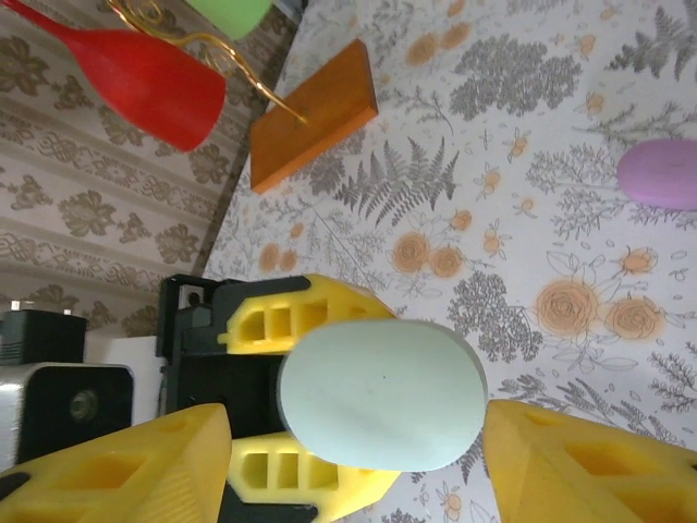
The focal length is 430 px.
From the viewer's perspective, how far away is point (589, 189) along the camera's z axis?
1.035ft

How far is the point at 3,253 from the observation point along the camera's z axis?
1.768 feet

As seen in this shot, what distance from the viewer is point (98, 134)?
1.923ft

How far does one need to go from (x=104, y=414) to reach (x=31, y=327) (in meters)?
0.03

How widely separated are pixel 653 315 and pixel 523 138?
17.4 centimetres

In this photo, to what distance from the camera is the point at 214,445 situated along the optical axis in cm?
8.5

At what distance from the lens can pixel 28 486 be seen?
61 millimetres

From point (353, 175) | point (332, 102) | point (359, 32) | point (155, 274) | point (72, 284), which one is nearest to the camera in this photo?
point (353, 175)

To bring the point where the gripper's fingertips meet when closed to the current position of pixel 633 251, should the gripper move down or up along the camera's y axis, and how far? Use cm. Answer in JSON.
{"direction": "up", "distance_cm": 4.2}

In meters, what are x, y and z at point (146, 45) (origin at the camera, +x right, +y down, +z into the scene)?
(-0.167, -0.175, 0.342)

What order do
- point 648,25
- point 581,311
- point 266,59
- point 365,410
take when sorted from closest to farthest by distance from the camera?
point 365,410
point 581,311
point 648,25
point 266,59

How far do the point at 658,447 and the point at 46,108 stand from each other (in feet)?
2.25

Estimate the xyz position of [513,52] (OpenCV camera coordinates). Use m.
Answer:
(0.151, -0.194, 0.394)

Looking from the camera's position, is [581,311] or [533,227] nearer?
[581,311]

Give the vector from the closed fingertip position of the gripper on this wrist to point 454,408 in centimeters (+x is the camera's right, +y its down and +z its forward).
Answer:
(2.5, 0.2, 1.5)

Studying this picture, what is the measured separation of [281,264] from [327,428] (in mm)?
423

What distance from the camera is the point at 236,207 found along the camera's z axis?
0.64m

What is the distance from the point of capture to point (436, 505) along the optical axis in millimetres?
323

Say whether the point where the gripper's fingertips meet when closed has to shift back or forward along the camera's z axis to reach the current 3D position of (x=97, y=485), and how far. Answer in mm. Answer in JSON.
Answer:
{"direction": "back", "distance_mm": 23}

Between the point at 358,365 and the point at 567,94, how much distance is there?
1.102ft

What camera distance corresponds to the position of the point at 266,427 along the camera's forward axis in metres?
0.18

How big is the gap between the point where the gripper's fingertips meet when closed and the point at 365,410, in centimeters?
2.0

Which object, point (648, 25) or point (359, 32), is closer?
point (648, 25)

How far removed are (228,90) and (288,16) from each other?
0.18m

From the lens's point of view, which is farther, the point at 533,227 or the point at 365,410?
the point at 533,227

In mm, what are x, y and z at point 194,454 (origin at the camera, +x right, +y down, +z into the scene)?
(-28, 35, 76)

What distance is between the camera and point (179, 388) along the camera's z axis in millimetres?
157
